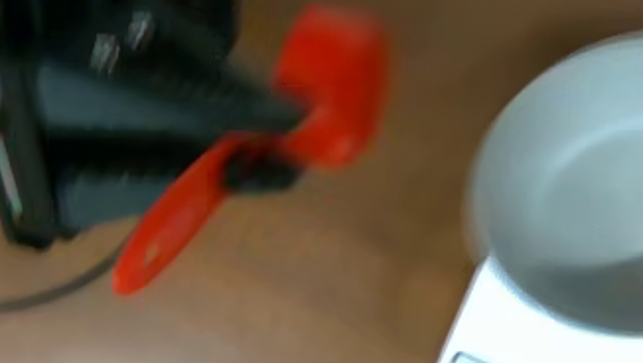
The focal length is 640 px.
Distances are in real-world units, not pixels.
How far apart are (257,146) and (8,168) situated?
0.265 feet

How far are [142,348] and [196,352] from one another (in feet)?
0.158

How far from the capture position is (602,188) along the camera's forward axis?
27.9 cm

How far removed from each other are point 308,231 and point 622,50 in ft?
0.694

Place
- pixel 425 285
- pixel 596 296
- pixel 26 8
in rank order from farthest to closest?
pixel 425 285 → pixel 596 296 → pixel 26 8

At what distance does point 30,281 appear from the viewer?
52.3 cm

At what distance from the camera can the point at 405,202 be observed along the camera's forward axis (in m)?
0.375

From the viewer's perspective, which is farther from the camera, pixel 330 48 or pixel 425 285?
pixel 425 285

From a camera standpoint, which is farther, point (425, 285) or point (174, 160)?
point (425, 285)

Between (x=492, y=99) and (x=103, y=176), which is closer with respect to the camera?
(x=103, y=176)

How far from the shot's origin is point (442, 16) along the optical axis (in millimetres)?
414

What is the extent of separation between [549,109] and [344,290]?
0.159 meters

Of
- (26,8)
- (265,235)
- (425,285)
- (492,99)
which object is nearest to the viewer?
(26,8)

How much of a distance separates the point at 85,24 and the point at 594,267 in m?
0.216

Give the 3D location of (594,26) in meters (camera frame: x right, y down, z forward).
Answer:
(0.151, -0.085, 0.358)

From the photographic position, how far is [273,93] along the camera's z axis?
0.676 feet

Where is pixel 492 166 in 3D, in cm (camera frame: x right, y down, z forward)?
(7.1, -0.6, 26.8)

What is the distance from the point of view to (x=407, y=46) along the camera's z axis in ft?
1.376

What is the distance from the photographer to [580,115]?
0.280 meters

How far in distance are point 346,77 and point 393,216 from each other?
176 mm

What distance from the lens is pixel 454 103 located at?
1.260 feet

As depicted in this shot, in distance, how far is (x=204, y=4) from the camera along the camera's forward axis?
11.31 inches

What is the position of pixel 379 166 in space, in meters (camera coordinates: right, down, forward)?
(0.036, -0.008, 0.393)
